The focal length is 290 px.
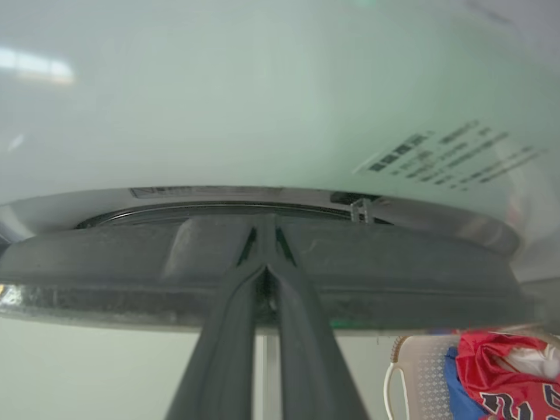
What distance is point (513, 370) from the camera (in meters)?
0.431

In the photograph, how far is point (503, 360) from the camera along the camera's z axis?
0.446 metres

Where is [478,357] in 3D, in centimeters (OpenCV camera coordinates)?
(30.9, 23.1, 45.9)

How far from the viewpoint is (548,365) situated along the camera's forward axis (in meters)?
0.401

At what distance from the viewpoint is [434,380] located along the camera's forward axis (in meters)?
0.558

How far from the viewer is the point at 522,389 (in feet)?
1.327

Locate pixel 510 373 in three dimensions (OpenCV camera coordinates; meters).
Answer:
(0.337, 0.239, 0.429)

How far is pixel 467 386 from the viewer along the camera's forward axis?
0.462m

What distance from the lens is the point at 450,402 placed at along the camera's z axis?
51.2 cm

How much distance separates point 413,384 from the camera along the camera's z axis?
54.2cm

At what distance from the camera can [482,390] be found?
44.3cm
